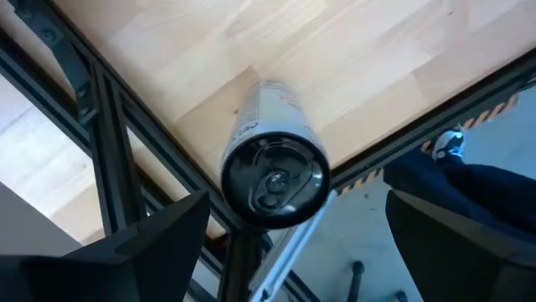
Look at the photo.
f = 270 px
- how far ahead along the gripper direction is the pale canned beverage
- ~2.8 cm
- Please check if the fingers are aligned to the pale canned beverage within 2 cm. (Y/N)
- Y
